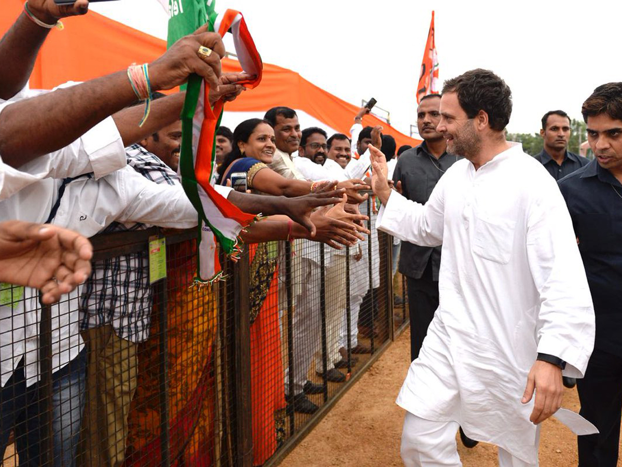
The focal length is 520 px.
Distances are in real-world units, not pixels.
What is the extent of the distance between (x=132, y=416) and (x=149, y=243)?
0.81 m

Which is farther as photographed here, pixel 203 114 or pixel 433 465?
pixel 433 465

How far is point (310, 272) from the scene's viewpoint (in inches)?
174

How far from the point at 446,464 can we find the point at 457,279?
0.95m

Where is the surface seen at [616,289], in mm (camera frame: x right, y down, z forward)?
(1799, 332, 3057)

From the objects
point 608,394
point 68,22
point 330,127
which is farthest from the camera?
point 330,127

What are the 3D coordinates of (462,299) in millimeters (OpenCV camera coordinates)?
(818, 355, 2805)

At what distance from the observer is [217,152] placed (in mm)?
5062

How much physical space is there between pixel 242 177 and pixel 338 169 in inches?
112

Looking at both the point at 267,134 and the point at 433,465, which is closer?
the point at 433,465

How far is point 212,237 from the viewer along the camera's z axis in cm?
223

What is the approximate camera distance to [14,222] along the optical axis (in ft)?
3.60

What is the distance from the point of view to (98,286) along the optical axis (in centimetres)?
201

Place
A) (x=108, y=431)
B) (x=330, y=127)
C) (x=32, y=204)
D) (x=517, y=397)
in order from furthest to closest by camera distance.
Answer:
(x=330, y=127), (x=517, y=397), (x=108, y=431), (x=32, y=204)

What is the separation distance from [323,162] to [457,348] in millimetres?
4389

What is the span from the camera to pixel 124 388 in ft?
7.04

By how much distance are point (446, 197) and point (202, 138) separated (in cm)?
179

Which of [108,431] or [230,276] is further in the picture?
[230,276]

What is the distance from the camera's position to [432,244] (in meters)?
3.41

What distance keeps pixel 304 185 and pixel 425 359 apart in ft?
4.09

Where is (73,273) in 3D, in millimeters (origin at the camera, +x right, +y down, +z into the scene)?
(-499, 84, 1090)

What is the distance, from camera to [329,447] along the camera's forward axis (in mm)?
3932

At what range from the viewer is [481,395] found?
2.65 m
